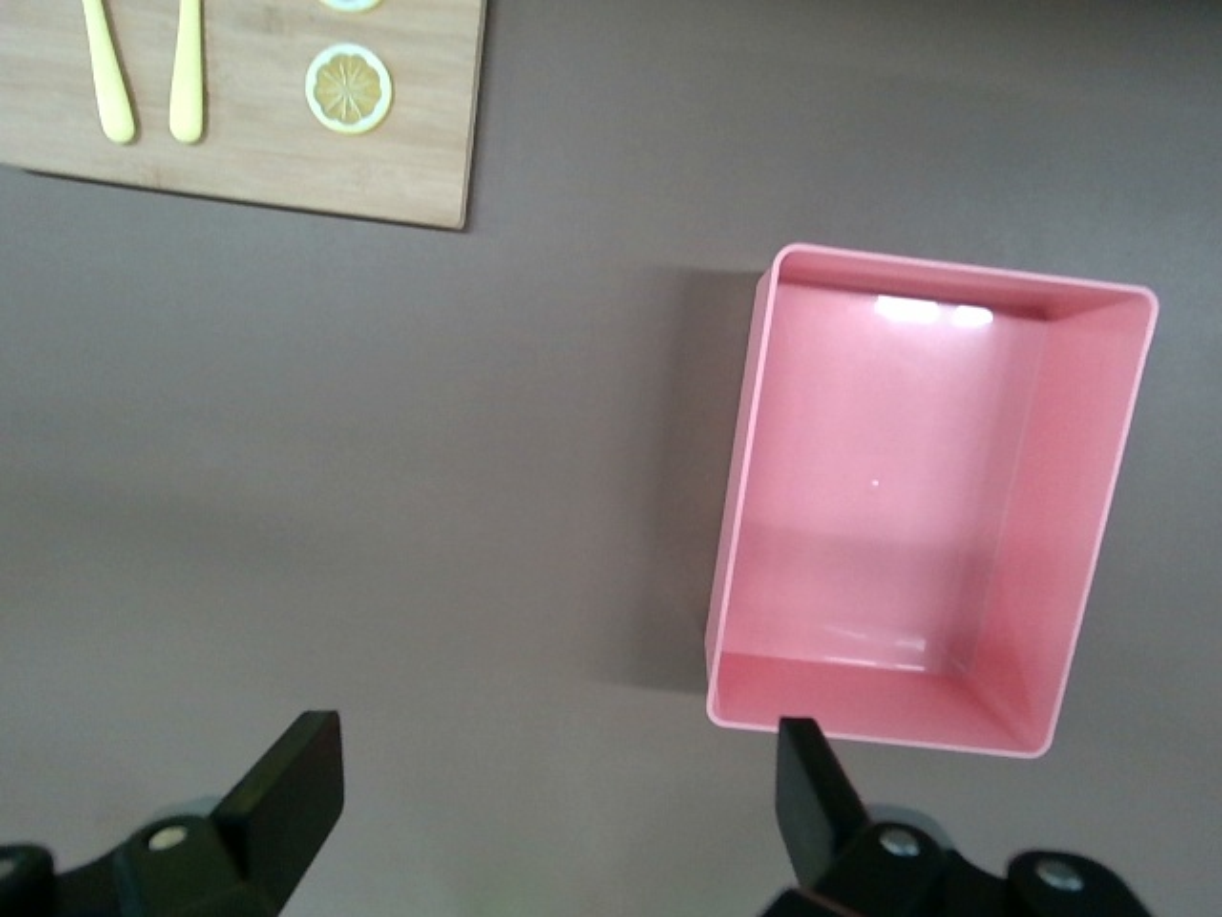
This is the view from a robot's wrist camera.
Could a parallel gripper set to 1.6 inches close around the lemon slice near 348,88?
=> no
